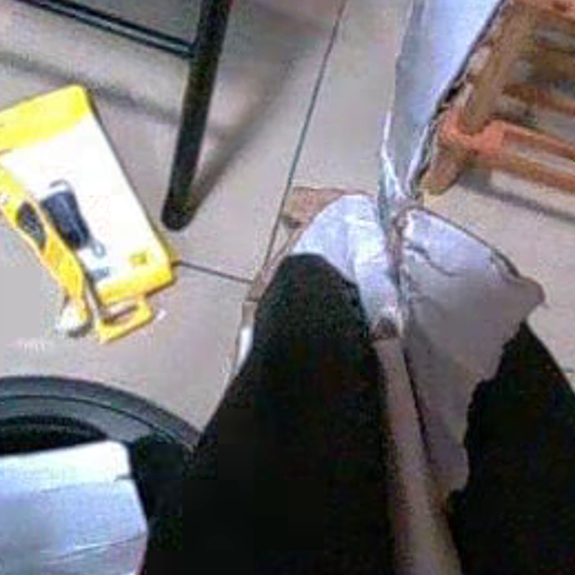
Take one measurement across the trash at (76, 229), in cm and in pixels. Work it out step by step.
Real span ≈ 20.5 cm
Edge pixels: (12, 107), (130, 331)
Span in pixels = sqrt((130 - 12)^2 + (331 - 107)^2) = 253 px
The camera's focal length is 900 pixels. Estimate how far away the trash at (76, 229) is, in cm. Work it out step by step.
Distance from the camera = focal length * real span / span in pixels = 900 * 20.5 / 253 = 72.9 cm
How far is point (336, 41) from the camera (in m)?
0.827
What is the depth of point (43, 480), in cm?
44.3
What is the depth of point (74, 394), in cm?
41.1
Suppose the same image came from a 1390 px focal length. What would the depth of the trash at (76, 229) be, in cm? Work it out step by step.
Distance from the camera = focal length * real span / span in pixels = 1390 * 20.5 / 253 = 112.6 cm
